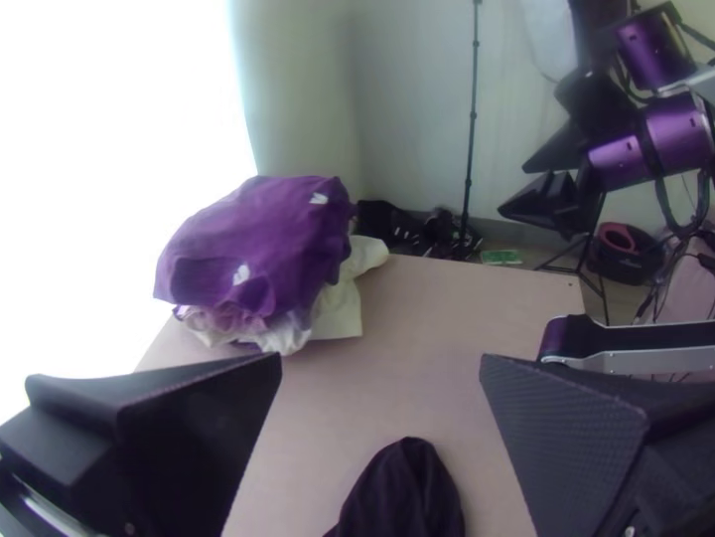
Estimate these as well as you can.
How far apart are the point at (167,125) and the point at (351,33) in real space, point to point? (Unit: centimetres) 121.7 cm
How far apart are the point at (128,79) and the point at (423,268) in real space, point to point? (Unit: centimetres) 72.4 cm
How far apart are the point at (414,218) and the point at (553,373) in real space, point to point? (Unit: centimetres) 202.5 cm
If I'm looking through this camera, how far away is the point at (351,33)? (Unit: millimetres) 1429 mm
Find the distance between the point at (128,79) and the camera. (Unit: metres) 0.509 m
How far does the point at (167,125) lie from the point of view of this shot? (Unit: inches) 25.7 in
